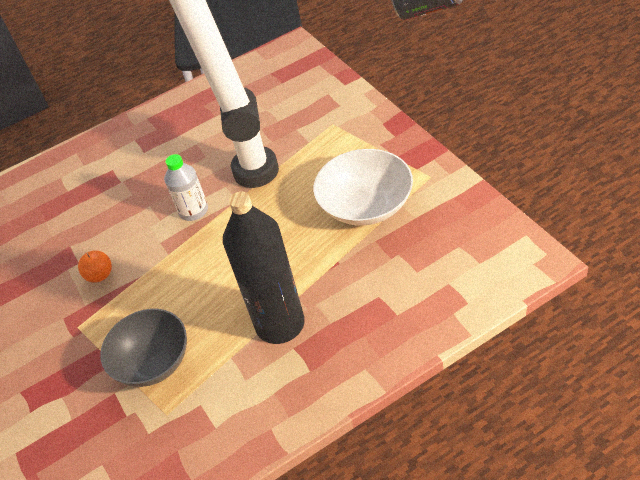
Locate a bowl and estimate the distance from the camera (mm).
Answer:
(363, 186), 1501 mm

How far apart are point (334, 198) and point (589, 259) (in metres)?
1.192

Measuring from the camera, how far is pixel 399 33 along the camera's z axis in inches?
127.98

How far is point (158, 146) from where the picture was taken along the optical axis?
66.13 inches

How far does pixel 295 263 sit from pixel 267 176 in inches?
8.71

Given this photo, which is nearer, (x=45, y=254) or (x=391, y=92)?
(x=45, y=254)

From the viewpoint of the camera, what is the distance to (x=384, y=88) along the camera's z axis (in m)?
3.029

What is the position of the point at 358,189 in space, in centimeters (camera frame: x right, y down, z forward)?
(7.5, -9.9, 149.9)

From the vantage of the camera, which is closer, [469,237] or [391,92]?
[469,237]

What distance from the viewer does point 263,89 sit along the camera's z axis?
5.762 feet

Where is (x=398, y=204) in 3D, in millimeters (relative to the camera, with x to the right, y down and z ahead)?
(147, -66, 1436)

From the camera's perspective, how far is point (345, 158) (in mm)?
1493

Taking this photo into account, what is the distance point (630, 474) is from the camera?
1914mm

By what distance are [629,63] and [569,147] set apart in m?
0.521

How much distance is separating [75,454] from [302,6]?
2.689 m

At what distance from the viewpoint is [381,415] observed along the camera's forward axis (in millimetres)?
2117

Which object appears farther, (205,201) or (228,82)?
(205,201)

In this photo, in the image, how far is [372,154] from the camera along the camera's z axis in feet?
4.888
